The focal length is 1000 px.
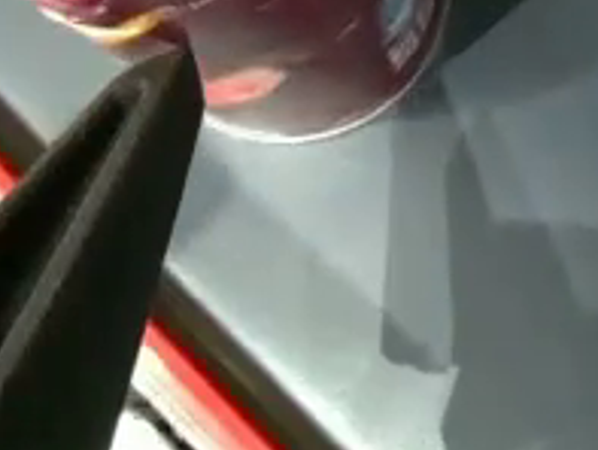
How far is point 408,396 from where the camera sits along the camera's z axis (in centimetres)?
21.4

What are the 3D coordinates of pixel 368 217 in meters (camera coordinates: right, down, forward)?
(0.016, -0.002, 0.222)

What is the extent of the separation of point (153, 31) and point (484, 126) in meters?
0.096

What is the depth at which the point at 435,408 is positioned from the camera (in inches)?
8.36

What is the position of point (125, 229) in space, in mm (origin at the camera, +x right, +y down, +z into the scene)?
(-16, 0, 105)

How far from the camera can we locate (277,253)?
225 mm

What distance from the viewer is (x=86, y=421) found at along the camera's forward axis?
9.7 cm

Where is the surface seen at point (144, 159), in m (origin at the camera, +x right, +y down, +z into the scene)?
(-0.015, -0.007, 0.110)

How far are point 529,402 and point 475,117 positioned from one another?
0.207 ft

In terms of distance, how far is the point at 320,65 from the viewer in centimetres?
18.1

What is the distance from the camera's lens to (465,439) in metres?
0.210

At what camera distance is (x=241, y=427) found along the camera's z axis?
0.223 m

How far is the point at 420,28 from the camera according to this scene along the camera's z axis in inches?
8.21

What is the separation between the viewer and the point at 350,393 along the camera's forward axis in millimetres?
217
